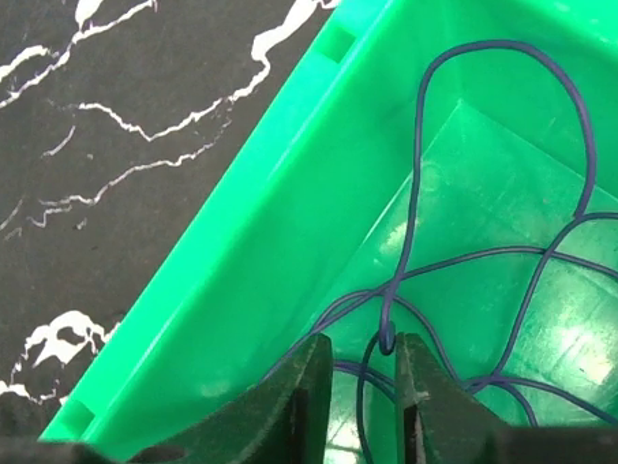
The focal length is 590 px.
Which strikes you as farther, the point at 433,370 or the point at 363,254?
the point at 363,254

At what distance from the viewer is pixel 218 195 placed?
0.405ft

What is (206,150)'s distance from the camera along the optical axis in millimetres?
213

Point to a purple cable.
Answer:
(583, 122)

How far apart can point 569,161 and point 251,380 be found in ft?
0.367

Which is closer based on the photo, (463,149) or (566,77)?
(566,77)

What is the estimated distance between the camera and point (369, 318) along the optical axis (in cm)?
18.2

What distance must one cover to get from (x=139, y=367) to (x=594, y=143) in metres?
0.116

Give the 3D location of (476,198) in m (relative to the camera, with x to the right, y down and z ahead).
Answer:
(0.052, -0.010, 0.177)

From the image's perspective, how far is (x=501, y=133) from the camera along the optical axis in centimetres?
17.7

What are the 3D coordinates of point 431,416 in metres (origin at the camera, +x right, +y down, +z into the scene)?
(0.019, 0.028, 0.087)

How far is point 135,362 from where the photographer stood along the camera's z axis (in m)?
0.123

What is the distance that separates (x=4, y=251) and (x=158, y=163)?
0.068m

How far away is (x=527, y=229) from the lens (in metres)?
0.171

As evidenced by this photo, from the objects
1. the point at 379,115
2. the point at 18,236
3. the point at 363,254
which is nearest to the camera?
the point at 379,115

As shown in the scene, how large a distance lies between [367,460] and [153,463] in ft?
0.384

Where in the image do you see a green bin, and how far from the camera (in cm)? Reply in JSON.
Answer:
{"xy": [263, 175], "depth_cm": 12.1}

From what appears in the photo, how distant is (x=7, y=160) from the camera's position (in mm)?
239

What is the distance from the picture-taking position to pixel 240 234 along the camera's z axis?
122mm
